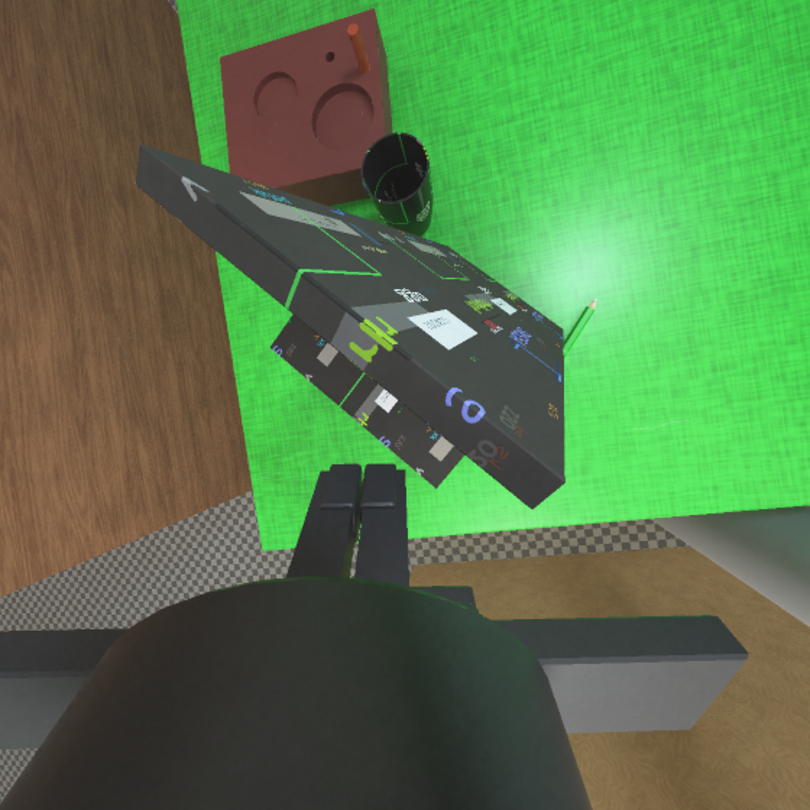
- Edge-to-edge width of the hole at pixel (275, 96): 41 mm
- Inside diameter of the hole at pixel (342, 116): 53 mm
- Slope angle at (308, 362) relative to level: 0 degrees
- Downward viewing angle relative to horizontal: 79 degrees
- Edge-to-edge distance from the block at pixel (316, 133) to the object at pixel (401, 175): 6 mm
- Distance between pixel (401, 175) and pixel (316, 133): 84 mm
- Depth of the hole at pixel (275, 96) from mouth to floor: 5 mm
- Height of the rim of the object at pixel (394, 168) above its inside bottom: 62 mm
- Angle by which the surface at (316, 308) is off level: 22 degrees
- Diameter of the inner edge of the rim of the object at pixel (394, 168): 46 mm
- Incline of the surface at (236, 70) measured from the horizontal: 0 degrees
